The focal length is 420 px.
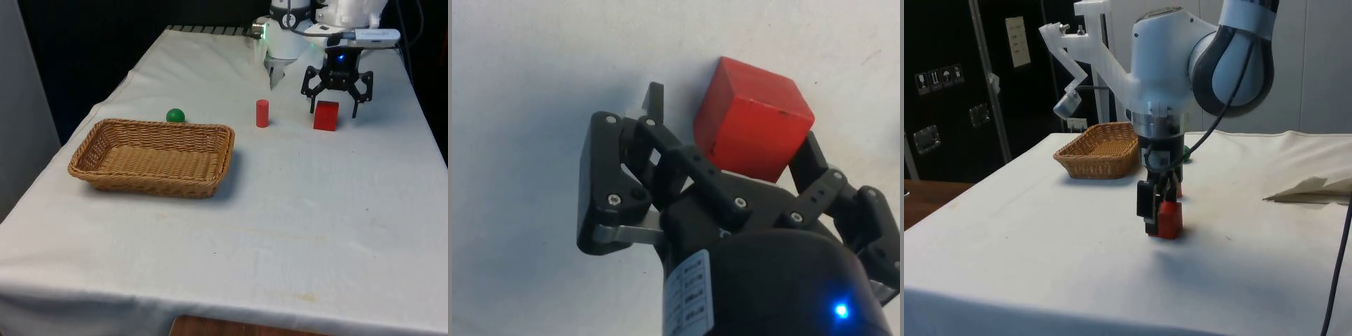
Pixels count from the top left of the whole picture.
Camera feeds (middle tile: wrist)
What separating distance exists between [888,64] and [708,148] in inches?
5.02

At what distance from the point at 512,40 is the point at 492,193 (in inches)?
4.77

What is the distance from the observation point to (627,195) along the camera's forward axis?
151 millimetres

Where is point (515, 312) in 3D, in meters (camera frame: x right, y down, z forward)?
(-0.152, 0.129, 0.404)

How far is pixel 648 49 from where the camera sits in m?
0.255

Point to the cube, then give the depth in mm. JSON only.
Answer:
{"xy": [754, 125], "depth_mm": 229}

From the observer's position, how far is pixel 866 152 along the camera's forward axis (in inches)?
12.08

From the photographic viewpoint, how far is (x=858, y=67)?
0.875ft

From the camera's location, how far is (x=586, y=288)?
38.8 cm

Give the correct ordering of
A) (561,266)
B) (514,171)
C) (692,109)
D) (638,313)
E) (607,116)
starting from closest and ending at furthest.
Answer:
(607,116) < (692,109) < (514,171) < (561,266) < (638,313)

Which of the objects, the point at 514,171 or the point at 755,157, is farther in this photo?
the point at 514,171

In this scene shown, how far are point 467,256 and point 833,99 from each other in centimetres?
31.0

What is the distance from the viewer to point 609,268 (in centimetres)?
37.3

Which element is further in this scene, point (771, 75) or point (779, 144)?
point (771, 75)

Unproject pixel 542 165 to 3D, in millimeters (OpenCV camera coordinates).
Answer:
(-96, -7, 304)

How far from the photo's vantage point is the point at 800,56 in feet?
0.856

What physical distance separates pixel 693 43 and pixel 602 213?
0.147 metres

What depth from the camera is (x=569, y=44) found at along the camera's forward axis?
25.1cm
